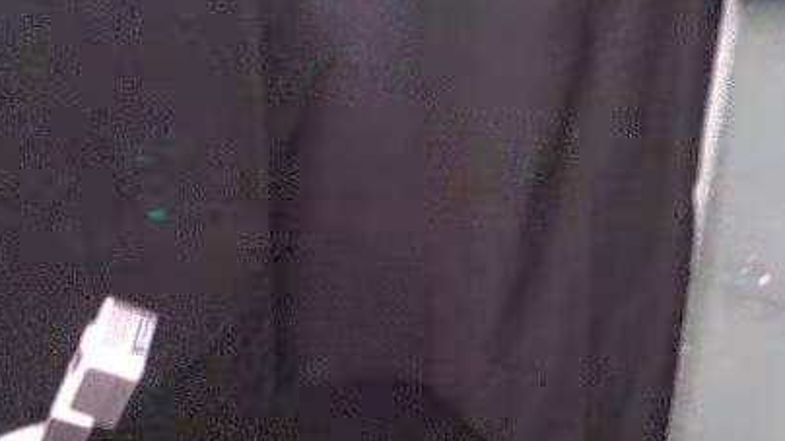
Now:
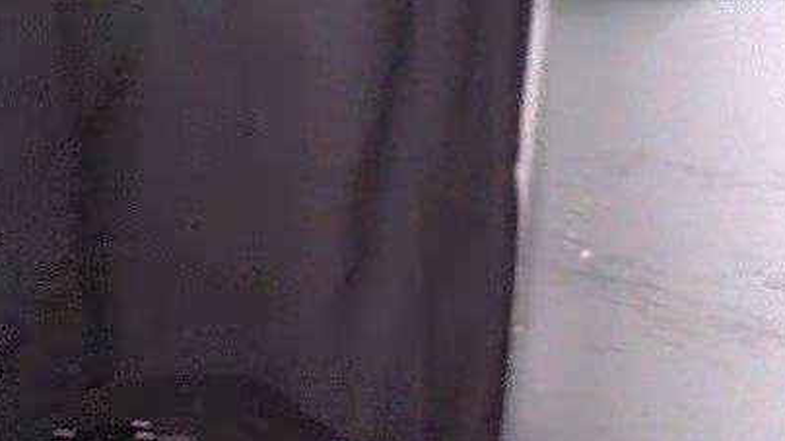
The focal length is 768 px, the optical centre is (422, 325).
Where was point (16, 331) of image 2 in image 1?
[214, 336]
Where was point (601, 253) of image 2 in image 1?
[781, 281]
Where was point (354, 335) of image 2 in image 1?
[519, 346]
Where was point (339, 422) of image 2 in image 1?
[499, 429]
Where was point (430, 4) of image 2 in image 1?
[612, 22]
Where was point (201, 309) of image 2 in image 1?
[375, 319]
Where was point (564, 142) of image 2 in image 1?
[747, 163]
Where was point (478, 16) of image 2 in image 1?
[662, 33]
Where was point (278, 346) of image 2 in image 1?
[446, 355]
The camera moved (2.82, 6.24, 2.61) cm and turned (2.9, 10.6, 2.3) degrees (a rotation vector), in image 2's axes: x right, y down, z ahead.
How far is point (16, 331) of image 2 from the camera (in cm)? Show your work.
Match in image 1: (214, 336)
Lens distortion: small
With the camera's turn undone = (214, 336) rotated by (-2.9, -10.6, -2.3) degrees = (52, 389)
Shift in y = 389 - 331 = 58 px
Pixels from centre = 389 - 325 = 64 px
Depth = (focal length * move down - pixels from centre * move ahead) / shift = (768 * 6.24 - 64 * 2.61) / 58 = (4792.32 - 167.04) / 58 = 4625.28 / 58 = 79.7 cm
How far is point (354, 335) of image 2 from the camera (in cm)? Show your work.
Match in image 1: (519, 346)
Lens distortion: small
With the camera's turn undone = (519, 346) rotated by (-2.9, -10.6, -2.3) degrees = (378, 384)
Shift in y = 384 - 335 = 49 px
Pixels from centre = 384 - 325 = 59 px
Depth = (focal length * move down - pixels from centre * move ahead) / shift = (768 * 6.24 - 59 * 2.61) / 49 = (4792.32 - 153.99) / 49 = 4638.33 / 49 = 94.7 cm
